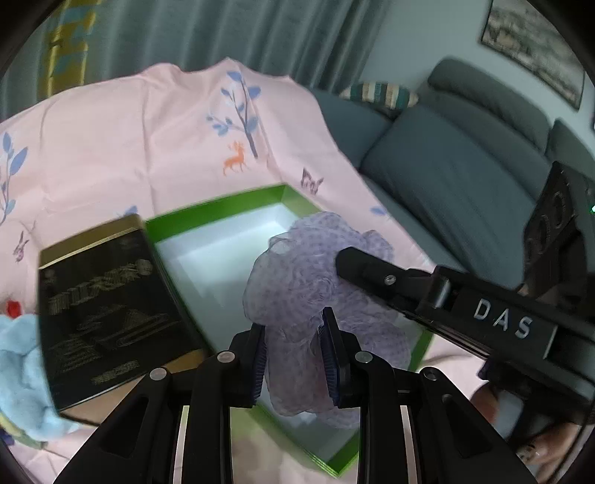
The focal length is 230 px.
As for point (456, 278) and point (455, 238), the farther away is point (455, 238).
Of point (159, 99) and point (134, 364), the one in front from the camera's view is point (134, 364).
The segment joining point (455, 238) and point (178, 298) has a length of 65.0 cm.
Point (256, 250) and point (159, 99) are 37.9 cm apart.
